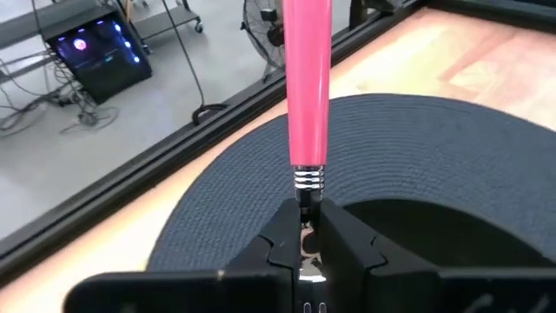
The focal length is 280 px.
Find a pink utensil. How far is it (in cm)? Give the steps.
Position in the image: (309, 78)
Opposite edges: (288, 112), (327, 112)
Apparent span = 327 - 288 = 39 px
Real span ~ 1.3 cm
Distance from the camera = focal length * real span / apparent span = 280 * 1.3 / 39 = 9.3 cm
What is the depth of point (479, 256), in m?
0.130
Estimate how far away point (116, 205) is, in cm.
26.0
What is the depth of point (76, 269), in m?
0.224
